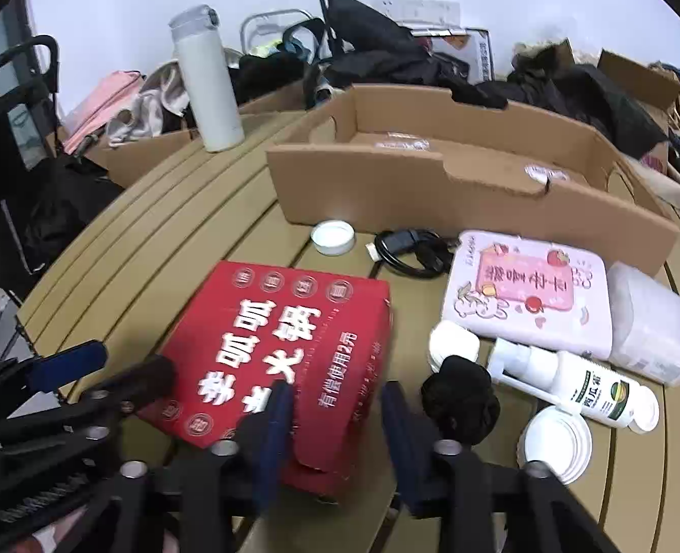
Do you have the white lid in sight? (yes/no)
Yes
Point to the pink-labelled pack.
column 530, row 292
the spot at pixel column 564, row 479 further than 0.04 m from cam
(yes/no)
Yes
